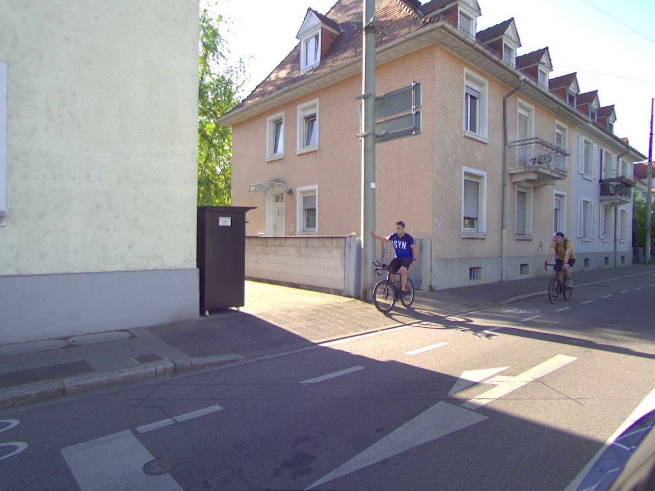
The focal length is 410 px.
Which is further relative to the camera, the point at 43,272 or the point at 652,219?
the point at 652,219

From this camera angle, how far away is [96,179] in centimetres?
592

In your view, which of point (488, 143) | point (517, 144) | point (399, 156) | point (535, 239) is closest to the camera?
point (399, 156)

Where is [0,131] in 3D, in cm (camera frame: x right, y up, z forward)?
(-432, 144, 506)

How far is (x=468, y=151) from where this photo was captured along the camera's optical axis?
44.7 feet

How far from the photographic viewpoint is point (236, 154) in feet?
66.9

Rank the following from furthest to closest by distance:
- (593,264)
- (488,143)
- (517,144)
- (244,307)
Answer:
1. (593,264)
2. (517,144)
3. (488,143)
4. (244,307)

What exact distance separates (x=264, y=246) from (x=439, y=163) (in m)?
5.86

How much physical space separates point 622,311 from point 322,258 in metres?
7.04

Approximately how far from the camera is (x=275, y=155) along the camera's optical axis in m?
17.8

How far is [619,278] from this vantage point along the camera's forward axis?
18.8m

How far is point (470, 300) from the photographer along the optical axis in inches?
425

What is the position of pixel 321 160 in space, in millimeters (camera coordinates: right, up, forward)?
(-234, 3166, 15774)

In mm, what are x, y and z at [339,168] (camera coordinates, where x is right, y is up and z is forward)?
(446, 2746, 15089)

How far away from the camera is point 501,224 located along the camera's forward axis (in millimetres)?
15559

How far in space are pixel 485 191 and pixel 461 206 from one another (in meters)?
1.85

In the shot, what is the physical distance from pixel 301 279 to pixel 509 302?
5.52 m

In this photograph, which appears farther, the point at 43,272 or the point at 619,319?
the point at 619,319

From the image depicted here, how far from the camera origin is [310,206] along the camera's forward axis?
54.4 feet

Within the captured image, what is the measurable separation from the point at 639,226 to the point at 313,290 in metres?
32.7

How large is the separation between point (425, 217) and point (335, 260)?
3695 mm

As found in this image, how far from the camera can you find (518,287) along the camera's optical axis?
13.3m

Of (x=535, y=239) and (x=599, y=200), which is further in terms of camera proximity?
(x=599, y=200)
